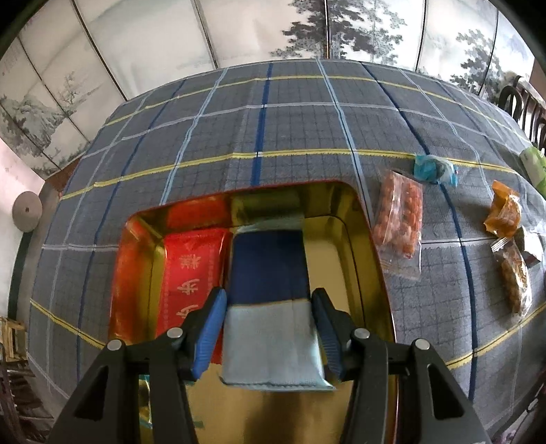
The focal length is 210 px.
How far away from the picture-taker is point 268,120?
257 mm

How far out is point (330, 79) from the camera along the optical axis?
0.310m

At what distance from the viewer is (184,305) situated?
5.42 inches

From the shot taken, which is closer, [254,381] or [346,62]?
[254,381]

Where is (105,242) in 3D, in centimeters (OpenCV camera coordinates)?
(-20.1, 2.1, 19.7)

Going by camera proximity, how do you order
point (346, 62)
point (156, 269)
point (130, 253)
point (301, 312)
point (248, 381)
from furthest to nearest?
point (346, 62), point (156, 269), point (130, 253), point (301, 312), point (248, 381)

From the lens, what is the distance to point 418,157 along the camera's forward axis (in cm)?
19.1

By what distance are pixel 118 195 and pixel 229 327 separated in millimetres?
244

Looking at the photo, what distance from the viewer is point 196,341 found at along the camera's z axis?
67 mm

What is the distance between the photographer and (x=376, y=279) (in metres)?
0.106

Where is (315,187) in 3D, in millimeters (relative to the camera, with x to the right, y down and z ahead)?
(28, -23, 138)

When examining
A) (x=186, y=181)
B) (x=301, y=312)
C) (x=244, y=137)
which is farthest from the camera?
(x=244, y=137)

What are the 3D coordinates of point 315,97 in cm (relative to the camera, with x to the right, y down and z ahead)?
(6.5, -18.9, 27.8)

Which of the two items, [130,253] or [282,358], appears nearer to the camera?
[282,358]

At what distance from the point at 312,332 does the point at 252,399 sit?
84mm

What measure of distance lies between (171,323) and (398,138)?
309 mm

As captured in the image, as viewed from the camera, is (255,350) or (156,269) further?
(156,269)

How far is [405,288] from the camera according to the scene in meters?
0.139

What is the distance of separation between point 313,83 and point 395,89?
15.6 cm

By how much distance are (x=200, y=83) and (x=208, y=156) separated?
0.271 meters

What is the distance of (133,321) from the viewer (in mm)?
126

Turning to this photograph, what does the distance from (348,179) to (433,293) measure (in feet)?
0.434

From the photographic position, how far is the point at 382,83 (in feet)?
0.987
